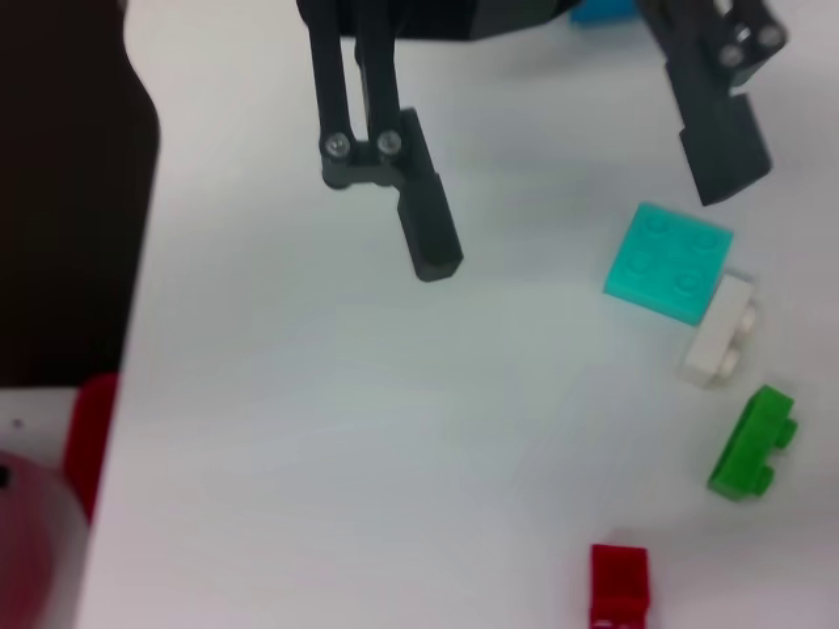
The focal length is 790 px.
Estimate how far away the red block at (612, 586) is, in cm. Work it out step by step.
Physical size: about 1.6 cm
Endpoints: (590, 586), (649, 586)
Apparent size = 649 - 590 = 59 px
Distance from the camera = focal length * physical size / apparent size = 790 * 1.6 / 59 = 21.4 cm
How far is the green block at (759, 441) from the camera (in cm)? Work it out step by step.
Physical size: about 3.5 cm
Endpoints: (730, 500), (783, 393)
Apparent size = sqrt((783 - 730)^2 + (500 - 393)^2) = 119 px
Distance from the camera = focal length * physical size / apparent size = 790 * 3.5 / 119 = 23.2 cm
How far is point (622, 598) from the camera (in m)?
0.23
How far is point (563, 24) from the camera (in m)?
0.31
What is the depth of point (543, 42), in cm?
30.4
